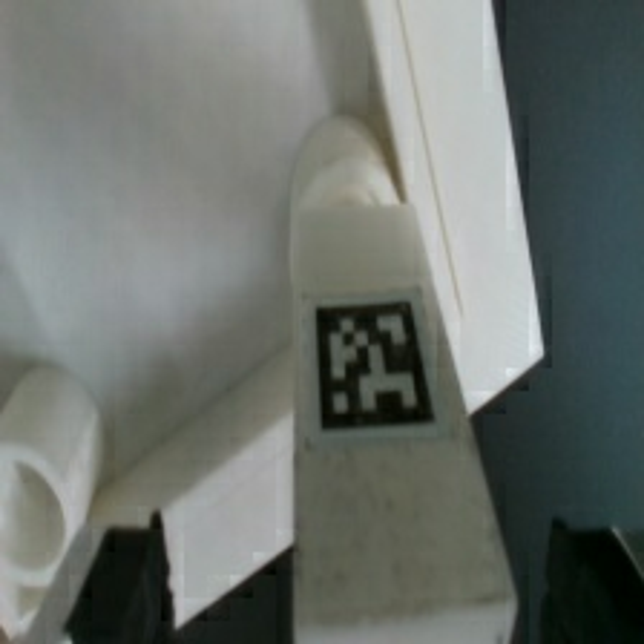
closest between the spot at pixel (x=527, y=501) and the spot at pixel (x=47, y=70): The spot at pixel (x=47, y=70)
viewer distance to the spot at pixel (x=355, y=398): 8.4 cm
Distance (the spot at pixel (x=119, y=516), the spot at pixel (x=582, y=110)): 17.7 cm
